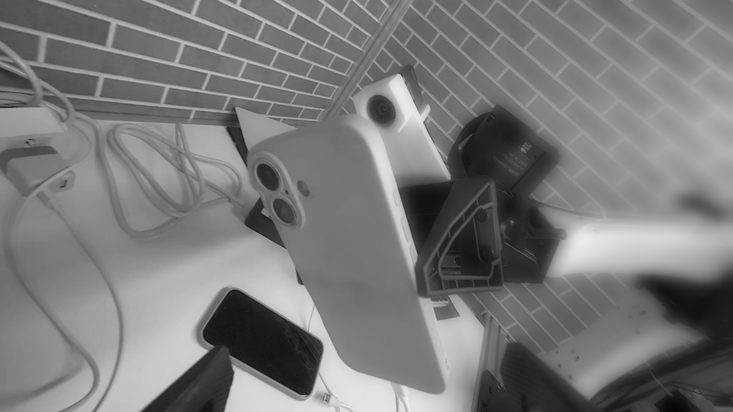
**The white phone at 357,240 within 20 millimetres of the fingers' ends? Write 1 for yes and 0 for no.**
0

